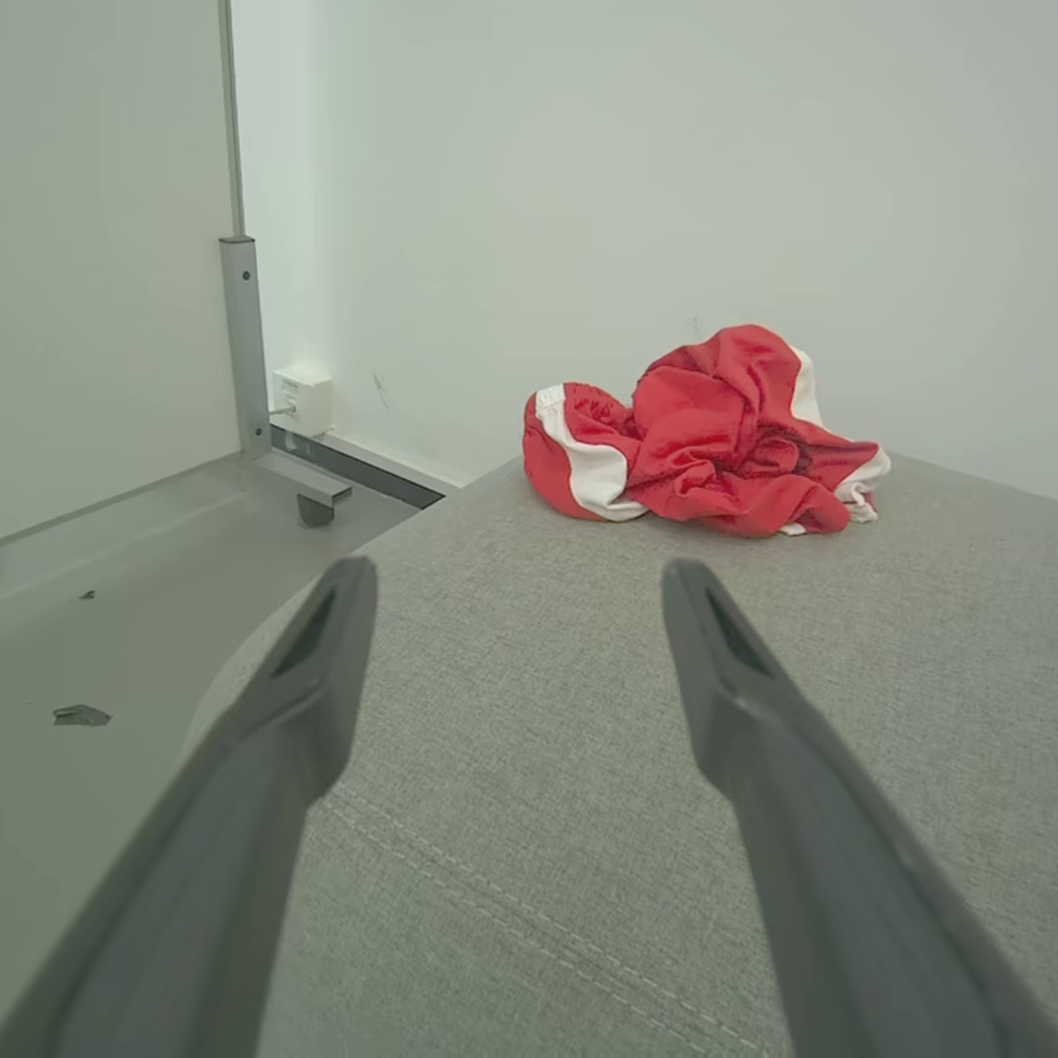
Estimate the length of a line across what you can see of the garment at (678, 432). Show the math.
Real size ≈ 18.6 cm
Endpoints: (523, 432), (832, 432)
Size in the image = 832 - 523 = 309 px
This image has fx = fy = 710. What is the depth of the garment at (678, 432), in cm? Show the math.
Distance from the camera = focal length × real size / size in the image = 710 × 18.6 / 309 = 42.7 cm
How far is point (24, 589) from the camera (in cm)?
85.5
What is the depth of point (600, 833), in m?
0.247
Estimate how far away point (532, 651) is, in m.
0.314
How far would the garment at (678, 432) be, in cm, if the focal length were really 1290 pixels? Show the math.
Distance from the camera = focal length × real size / size in the image = 1290 × 18.6 / 309 = 77.7 cm
